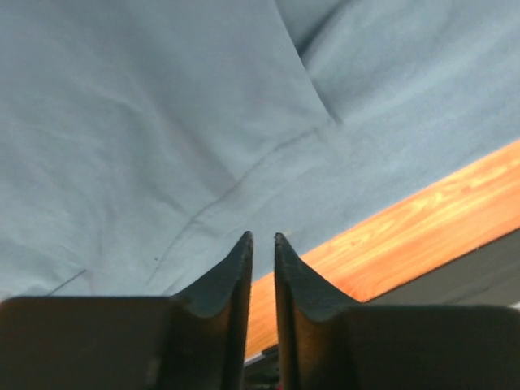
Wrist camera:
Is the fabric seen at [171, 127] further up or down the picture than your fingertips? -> up
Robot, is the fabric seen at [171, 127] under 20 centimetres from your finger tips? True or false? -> true
